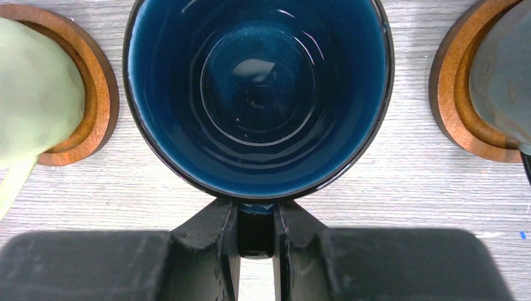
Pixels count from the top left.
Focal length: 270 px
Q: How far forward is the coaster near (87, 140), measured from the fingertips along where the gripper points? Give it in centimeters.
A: I'd say 5.1cm.
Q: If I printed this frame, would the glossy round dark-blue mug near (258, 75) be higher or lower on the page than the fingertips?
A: The glossy round dark-blue mug near (258, 75) is higher in the frame.
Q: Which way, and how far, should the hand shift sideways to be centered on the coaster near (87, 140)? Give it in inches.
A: Approximately 4.9in left.
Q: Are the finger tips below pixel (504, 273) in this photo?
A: No.
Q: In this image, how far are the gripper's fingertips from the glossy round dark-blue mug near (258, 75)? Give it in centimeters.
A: approx 6.0cm
